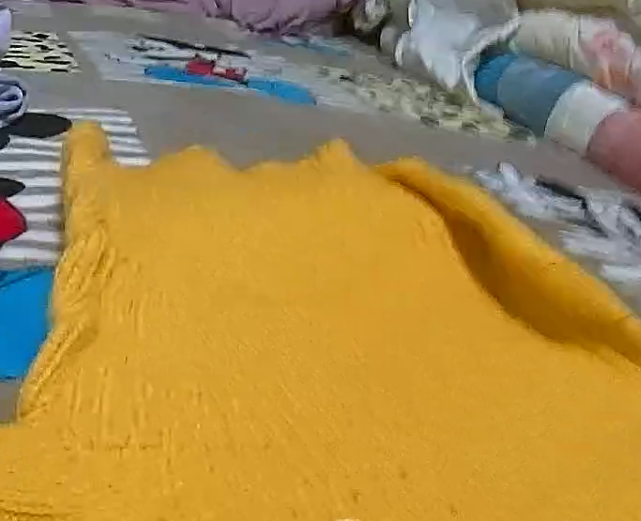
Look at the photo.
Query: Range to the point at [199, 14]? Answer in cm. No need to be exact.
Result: 135 centimeters
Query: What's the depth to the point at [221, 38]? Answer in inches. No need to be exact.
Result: 43 inches
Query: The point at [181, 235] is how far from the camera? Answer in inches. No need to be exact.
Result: 11 inches
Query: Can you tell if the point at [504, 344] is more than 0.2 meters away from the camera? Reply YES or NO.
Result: YES
